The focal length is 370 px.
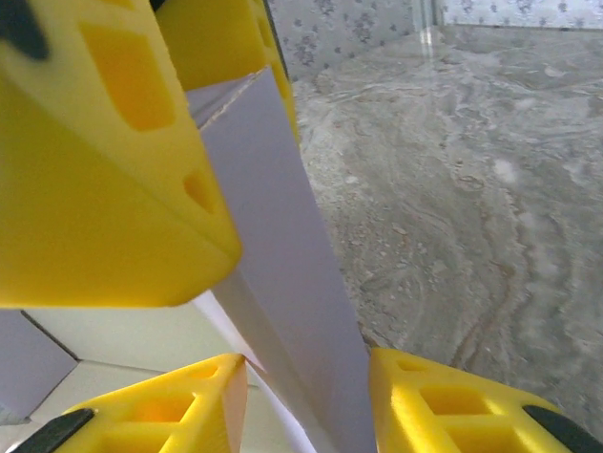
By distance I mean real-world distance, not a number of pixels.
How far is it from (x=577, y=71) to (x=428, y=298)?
0.308m

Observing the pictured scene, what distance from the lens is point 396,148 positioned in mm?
333

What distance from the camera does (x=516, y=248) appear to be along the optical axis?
0.203 m

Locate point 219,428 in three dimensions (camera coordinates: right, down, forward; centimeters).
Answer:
(-1.5, 3.8, 7.0)

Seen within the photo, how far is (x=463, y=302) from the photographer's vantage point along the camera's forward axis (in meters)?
0.186

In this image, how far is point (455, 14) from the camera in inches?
25.13

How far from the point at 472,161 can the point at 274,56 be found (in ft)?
0.737

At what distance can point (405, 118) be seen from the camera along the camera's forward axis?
376 mm

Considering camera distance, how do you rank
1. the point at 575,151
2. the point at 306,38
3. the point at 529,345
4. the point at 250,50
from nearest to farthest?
the point at 250,50 → the point at 529,345 → the point at 575,151 → the point at 306,38

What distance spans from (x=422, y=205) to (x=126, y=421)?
0.230m

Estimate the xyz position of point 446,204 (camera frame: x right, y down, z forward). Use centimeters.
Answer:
(9.7, -1.4, 25.0)

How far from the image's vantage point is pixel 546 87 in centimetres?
34.0

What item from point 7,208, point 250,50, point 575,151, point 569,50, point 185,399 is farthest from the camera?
point 569,50

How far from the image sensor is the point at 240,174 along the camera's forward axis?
65mm

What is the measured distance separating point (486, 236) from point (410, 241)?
0.043 m

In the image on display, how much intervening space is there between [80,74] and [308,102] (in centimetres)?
50.4

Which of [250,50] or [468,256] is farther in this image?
[468,256]

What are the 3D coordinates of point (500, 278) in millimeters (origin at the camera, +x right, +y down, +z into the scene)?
(103, 27, 190)

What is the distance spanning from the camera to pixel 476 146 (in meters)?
0.295

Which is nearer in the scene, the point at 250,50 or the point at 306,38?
the point at 250,50

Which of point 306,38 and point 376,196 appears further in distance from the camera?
point 306,38

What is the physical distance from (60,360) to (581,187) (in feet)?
1.077

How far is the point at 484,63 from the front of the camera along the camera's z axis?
0.431 metres
